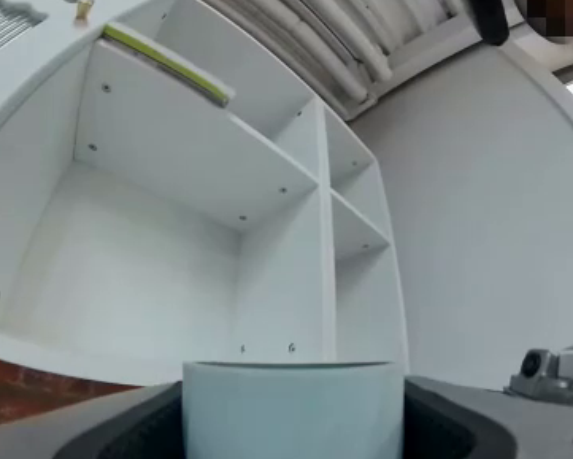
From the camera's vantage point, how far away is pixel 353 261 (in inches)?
25.15

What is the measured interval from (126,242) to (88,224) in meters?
0.071

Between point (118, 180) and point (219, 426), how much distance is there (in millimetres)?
472

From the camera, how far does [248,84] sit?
0.564 meters

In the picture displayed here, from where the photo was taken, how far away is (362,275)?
0.599 meters

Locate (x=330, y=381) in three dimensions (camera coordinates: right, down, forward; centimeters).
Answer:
(1.4, 4.9, 6.6)

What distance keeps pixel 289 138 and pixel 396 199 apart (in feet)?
2.174

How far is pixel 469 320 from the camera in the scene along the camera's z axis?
61.8cm

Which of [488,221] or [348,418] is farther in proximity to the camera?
[488,221]

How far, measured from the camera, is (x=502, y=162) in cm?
72.8

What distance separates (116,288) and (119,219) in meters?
0.121

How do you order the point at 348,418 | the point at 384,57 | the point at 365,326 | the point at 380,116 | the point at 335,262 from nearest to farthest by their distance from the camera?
the point at 348,418 < the point at 365,326 < the point at 335,262 < the point at 384,57 < the point at 380,116

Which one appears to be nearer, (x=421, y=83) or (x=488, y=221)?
(x=488, y=221)

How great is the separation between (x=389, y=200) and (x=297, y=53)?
82.1 cm

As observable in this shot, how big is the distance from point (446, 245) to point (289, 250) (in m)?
0.692

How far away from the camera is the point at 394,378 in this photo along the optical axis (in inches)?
2.99

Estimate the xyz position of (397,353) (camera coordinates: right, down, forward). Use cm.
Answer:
(24.5, 26.6, 44.7)

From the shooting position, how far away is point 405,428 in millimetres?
74

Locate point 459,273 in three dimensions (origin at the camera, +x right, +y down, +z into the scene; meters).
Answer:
(0.597, 0.136, 0.705)

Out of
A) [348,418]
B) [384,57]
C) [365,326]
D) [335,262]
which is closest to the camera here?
[348,418]

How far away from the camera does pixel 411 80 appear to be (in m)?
1.273

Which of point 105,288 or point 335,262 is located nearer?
point 105,288

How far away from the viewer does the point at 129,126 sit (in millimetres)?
314
